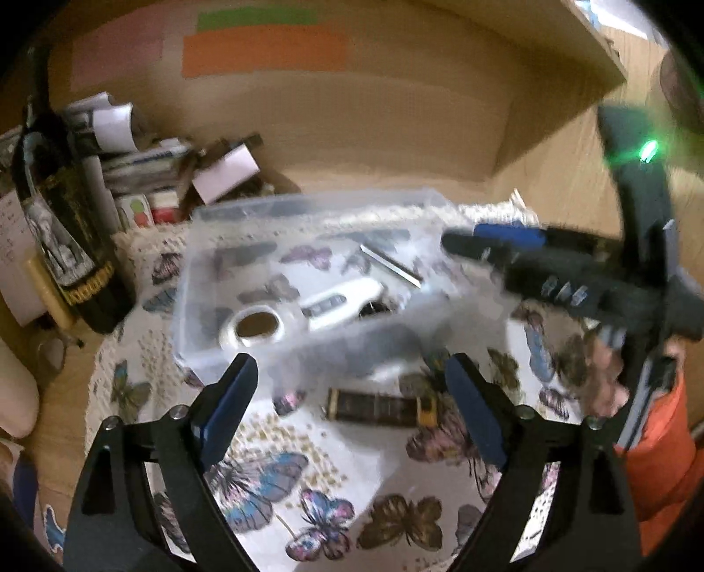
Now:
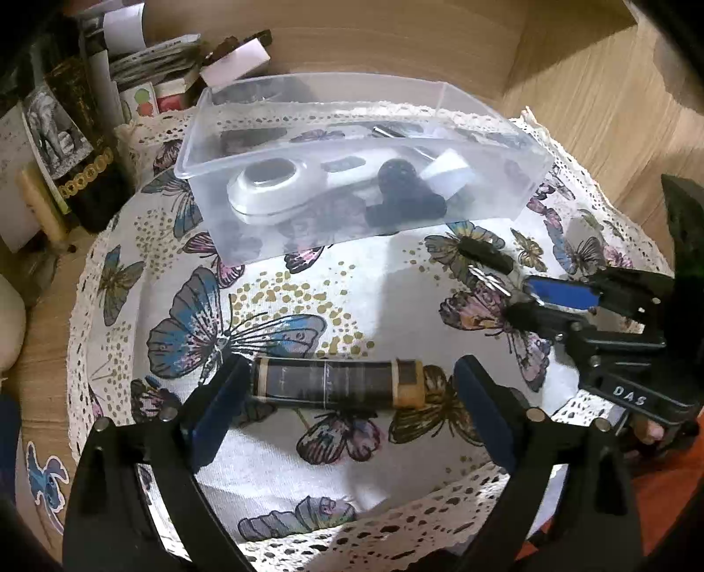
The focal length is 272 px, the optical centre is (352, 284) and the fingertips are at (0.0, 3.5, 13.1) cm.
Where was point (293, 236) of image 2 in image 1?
[280, 380]
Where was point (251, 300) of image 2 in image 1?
[246, 438]
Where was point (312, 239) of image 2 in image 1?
[297, 384]
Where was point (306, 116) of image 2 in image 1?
[295, 229]
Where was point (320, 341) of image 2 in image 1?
[303, 475]
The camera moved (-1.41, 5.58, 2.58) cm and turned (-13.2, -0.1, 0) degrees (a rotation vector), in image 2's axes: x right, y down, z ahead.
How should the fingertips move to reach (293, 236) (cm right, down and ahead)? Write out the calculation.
Same point in image 1: (280, 380)
Lens distortion: too large to triangulate
Depth ≈ 14.9 cm
Right of the camera ≈ -3.4 cm
Down from the camera ≈ -2.7 cm
Offset = (right, down, depth) - fingertips = (-3.4, -2.7, 14.9) - (0.0, 3.5, 13.1) = (-3.4, -6.2, 1.8) cm
Between the fingers? no
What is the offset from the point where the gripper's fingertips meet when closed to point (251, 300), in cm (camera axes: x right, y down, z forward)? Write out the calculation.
Same point in image 1: (246, 438)
Lens distortion: too large to triangulate
Depth ≈ 14.0 cm
Right of the camera ≈ -5.5 cm
Down from the camera ≈ 0.9 cm
Offset = (right, down, depth) - fingertips = (-5.5, 0.9, 14.0) - (0.0, 3.5, 13.1) = (-5.5, -2.6, 0.9) cm
Between the fingers? no
